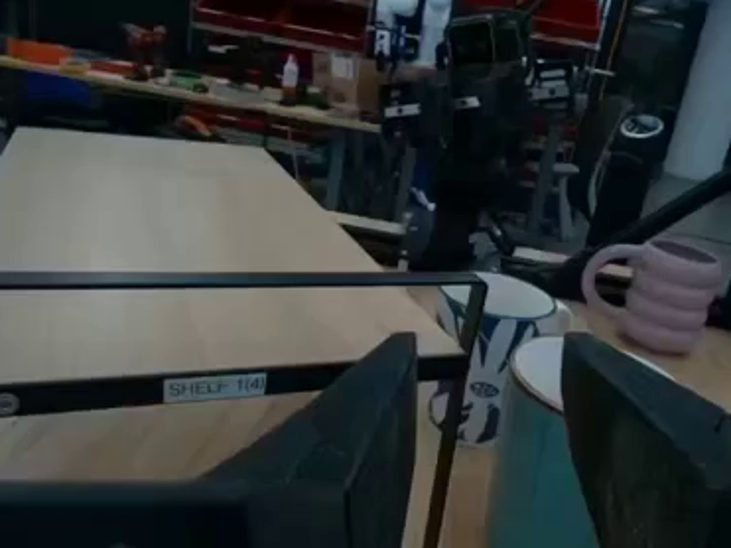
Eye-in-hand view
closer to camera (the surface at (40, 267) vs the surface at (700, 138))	the surface at (40, 267)
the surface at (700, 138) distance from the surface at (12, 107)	3.74 meters
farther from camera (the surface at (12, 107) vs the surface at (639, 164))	the surface at (12, 107)
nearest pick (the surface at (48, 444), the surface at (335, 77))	the surface at (48, 444)
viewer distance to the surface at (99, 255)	0.28 meters
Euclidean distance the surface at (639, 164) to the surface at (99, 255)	1.76 meters
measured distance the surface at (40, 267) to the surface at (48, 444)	0.18 meters
